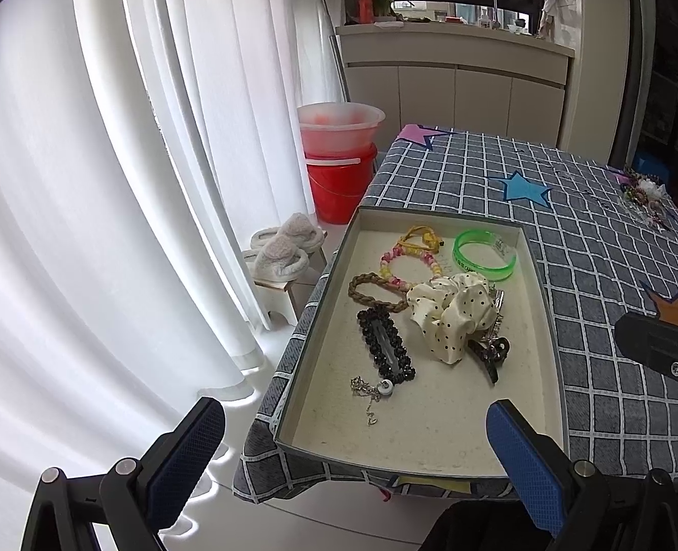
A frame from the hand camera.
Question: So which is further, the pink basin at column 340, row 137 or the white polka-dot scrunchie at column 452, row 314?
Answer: The pink basin

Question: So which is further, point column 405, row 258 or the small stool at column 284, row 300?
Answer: The small stool at column 284, row 300

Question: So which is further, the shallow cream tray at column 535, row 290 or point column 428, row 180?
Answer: Point column 428, row 180

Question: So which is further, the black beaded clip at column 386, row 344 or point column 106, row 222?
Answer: Point column 106, row 222

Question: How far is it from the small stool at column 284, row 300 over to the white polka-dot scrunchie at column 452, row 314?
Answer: 75.5 centimeters

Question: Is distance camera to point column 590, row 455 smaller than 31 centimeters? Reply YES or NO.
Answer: YES

